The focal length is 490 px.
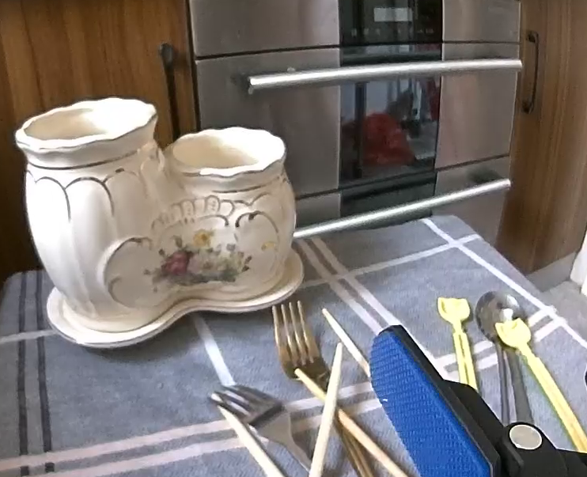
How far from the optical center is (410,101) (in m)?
0.72

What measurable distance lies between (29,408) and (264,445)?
0.480 ft

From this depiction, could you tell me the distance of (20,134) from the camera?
24.2 cm

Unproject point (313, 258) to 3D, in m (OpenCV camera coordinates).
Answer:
(0.018, 0.017, 0.422)

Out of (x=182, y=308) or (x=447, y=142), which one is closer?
(x=182, y=308)

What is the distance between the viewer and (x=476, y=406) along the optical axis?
0.09 meters

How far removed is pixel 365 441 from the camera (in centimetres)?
25.2

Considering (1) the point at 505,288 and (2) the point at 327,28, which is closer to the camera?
(1) the point at 505,288

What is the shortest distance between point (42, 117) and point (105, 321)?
0.14m

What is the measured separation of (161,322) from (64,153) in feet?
0.43

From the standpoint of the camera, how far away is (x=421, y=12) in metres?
0.66

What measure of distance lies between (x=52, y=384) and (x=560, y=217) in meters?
1.15

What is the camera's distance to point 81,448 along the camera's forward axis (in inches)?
9.43

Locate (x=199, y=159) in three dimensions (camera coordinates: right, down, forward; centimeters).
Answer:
(-6.5, -5.5, 33.4)

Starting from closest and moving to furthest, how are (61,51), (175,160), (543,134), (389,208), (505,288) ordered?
1. (175,160)
2. (505,288)
3. (61,51)
4. (389,208)
5. (543,134)

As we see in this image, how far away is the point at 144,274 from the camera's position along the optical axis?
0.924ft

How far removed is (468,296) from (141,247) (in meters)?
0.26

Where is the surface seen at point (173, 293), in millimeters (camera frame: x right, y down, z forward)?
(-78, 37, 315)

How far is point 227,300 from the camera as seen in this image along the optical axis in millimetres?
332

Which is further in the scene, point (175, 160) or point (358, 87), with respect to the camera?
point (358, 87)

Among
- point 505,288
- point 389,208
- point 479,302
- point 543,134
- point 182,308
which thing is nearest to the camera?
point 182,308

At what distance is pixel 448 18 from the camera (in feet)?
2.24

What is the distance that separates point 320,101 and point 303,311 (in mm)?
373
